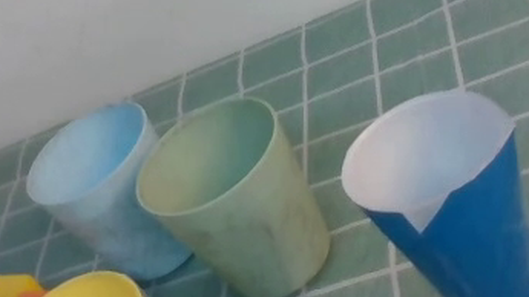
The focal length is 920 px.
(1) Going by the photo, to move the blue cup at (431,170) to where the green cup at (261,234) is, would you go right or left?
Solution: left
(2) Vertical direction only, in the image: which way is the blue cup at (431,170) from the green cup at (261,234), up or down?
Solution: up
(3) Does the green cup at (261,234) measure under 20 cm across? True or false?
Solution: true
